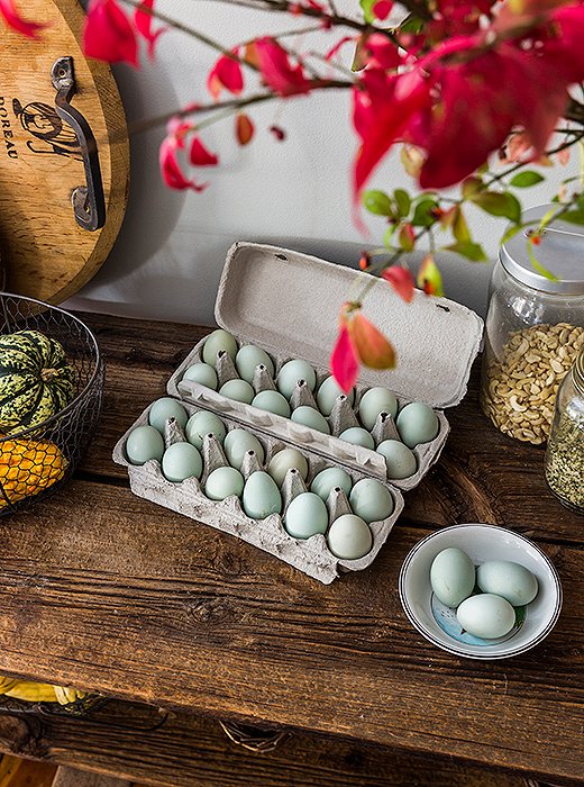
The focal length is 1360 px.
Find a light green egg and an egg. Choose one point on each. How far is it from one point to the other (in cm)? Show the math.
Light green egg: pixel (452, 576), depth ≈ 124.5 cm
Egg: pixel (508, 581), depth ≈ 124.1 cm
Difference across the image ≈ 5.1 cm
Depth difference = 124.5 - 124.1 = 0.4 cm
Straight-line distance = √(difference across the image² + depth difference²) = √(5.1² + 0.4²) = 5.1 cm
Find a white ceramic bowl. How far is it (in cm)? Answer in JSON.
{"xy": [478, 553], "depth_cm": 130.3}
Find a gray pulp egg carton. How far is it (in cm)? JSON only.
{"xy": [309, 333], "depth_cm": 149.2}
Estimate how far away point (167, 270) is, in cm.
156.5
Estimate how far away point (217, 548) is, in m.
1.323
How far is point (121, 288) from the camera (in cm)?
160.2
